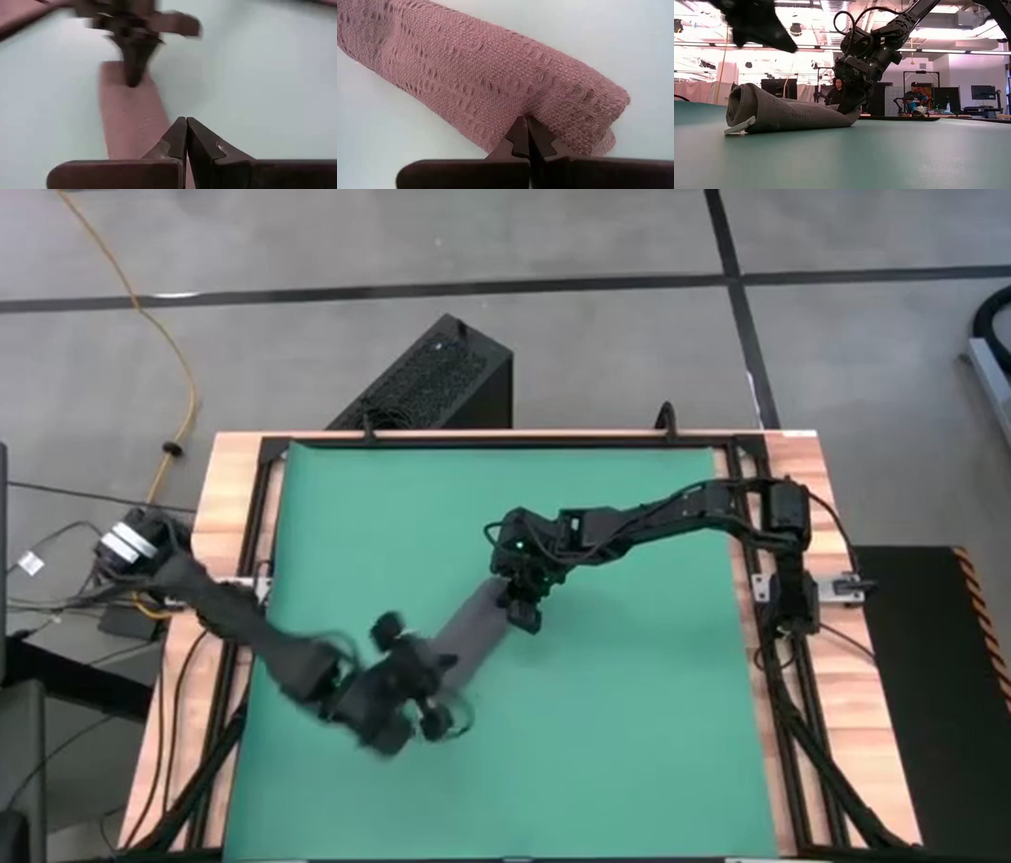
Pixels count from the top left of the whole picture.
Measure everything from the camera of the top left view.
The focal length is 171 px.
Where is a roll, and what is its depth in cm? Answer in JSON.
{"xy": [129, 118], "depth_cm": 22.6}
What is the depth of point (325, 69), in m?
0.303
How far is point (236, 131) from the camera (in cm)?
24.2
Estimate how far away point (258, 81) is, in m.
0.291
